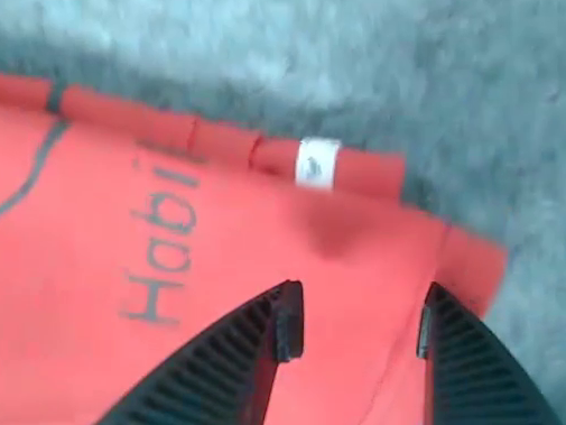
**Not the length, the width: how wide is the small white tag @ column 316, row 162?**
Close to 10 millimeters.

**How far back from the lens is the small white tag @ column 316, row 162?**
It's 134 millimeters away.

